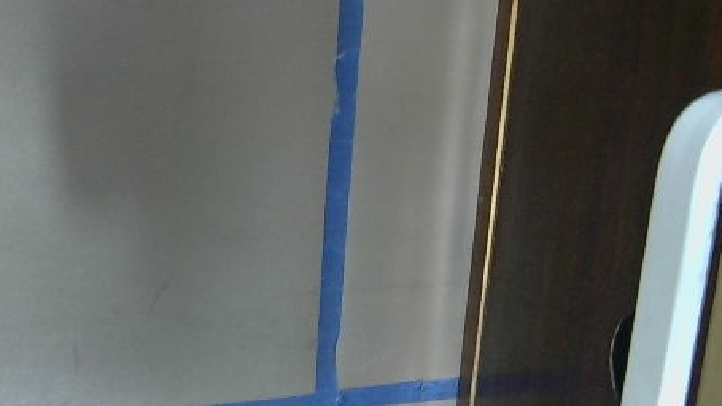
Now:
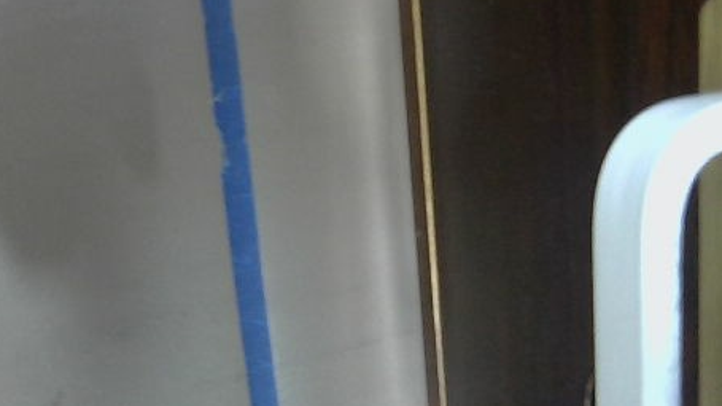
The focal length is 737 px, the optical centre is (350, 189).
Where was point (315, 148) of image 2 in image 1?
[409, 112]
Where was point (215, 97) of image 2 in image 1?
[338, 56]
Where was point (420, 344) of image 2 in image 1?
[465, 296]
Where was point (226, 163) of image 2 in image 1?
[336, 111]
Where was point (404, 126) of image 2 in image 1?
[484, 107]
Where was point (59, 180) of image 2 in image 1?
[204, 101]
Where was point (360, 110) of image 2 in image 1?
[451, 87]
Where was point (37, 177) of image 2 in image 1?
[187, 95]
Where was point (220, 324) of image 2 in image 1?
[306, 245]
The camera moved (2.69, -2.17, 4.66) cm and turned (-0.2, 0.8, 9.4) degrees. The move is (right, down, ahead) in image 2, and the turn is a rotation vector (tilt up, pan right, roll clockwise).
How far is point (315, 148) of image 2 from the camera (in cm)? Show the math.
Same point in image 1: (409, 112)
Lens distortion: small
Without the rotation = (409, 112) rotated by (0.2, -0.8, -9.4) degrees = (385, 102)
Parallax in x = 385 - 315 = 70 px
Pixels from centre = 385 - 350 = 35 px
Depth = (focal length * move right - pixels from centre * move ahead) / parallax = (737 * 2.69 - 35 * 4.66) / 70 = (1982.53 - 163.1) / 70 = 1819.43 / 70 = 26.0 cm
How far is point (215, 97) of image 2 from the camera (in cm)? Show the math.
Same point in image 1: (338, 56)
Lens distortion: small
Without the rotation = (338, 56) rotated by (0.2, -0.8, -9.4) degrees = (306, 58)
Parallax in x = 306 - 215 = 91 px
Pixels from centre = 306 - 350 = -44 px
Depth = (focal length * move right - pixels from centre * move ahead) / parallax = (737 * 2.69 - (-44) * 4.66) / 91 = (1982.53 - (-205.04)) / 91 = 2187.57 / 91 = 24.0 cm
